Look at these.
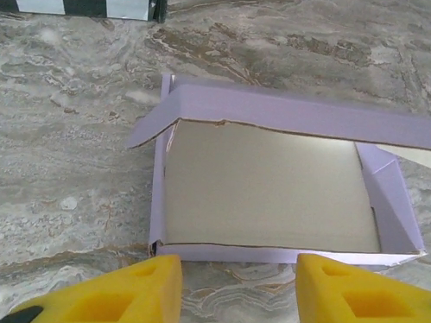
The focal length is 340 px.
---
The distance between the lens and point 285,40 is 397 mm.
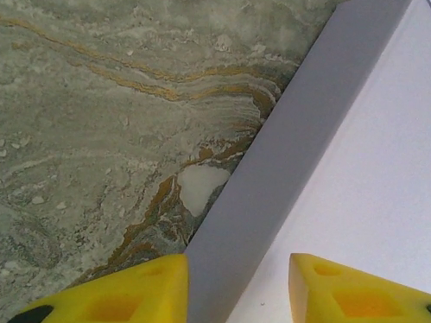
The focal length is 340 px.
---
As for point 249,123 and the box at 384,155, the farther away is point 249,123.
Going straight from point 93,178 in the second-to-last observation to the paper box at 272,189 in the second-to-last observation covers 146 mm.
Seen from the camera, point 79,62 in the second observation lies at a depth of 104 mm.
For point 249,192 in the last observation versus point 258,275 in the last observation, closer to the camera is point 258,275 in the last observation.
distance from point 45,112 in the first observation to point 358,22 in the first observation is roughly 408 mm
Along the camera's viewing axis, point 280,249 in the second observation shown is 99 mm out.
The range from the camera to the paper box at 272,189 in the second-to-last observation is 294 mm.
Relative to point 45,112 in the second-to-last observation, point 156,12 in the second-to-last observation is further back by 72 mm.
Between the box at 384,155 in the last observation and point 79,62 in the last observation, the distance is 103 mm.
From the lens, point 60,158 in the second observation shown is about 107 mm away.
